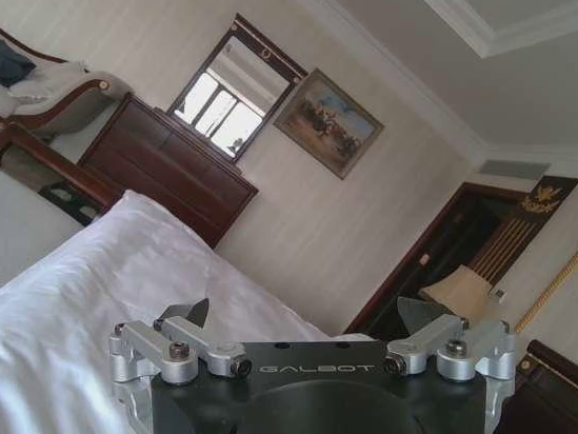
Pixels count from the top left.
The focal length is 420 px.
Along the viewing direction, how far away is the white sheet at <81, 311>? Give it in metres. Format: JSON Answer: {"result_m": 0.69}
Along the viewing direction, how far away is point <296, 159>? Give it in metres. Format: JSON Answer: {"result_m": 3.64}
Along the viewing direction, how far away is point <127, 115>? Give it in metres. Format: JSON Answer: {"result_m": 2.87}
Along the viewing direction, how far away is point <441, 117>? Give it in metres. Format: JSON Answer: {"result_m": 3.79}
Along the viewing direction, how far away is point <244, 269>? Give it in metres. Format: JSON Answer: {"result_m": 3.73}
